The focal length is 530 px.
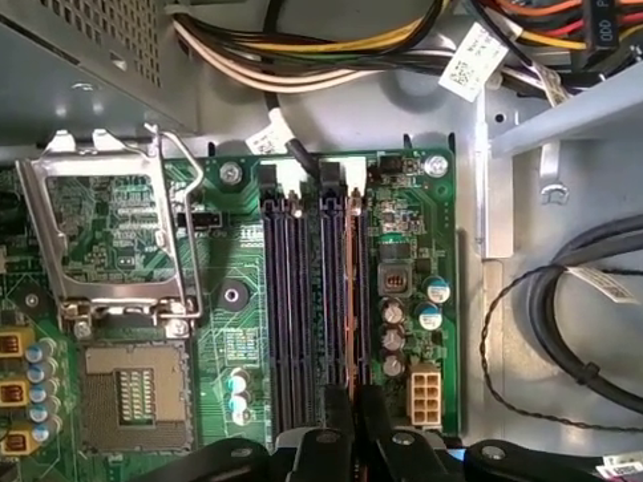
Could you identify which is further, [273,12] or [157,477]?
[273,12]

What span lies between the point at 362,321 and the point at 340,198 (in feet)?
0.14

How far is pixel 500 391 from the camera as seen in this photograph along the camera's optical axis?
0.650ft

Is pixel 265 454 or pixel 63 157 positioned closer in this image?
pixel 265 454

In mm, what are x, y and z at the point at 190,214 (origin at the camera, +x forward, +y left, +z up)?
(170, 42, 8)

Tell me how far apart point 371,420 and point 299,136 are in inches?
4.13

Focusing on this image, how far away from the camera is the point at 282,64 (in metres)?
0.18

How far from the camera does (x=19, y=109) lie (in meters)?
0.14

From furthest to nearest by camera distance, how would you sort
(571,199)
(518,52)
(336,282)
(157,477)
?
(571,199), (336,282), (518,52), (157,477)

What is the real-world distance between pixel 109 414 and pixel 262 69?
5.34 inches

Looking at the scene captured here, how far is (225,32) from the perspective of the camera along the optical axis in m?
0.17

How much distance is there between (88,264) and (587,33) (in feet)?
0.59

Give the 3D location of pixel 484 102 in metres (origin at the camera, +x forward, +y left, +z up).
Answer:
(0.187, -0.057, 0.049)

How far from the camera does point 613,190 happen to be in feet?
0.64

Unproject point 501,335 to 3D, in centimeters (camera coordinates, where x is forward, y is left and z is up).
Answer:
(19.8, -6.8, -3.6)

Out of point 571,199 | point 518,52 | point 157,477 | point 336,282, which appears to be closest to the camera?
point 157,477

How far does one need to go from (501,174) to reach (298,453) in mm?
124

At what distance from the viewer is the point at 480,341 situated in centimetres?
19.5

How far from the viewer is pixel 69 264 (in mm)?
187

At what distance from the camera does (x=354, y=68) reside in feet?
0.61

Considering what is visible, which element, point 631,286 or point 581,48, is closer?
point 581,48

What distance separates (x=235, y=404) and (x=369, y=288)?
0.208 feet

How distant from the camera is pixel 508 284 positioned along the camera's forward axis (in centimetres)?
19.5
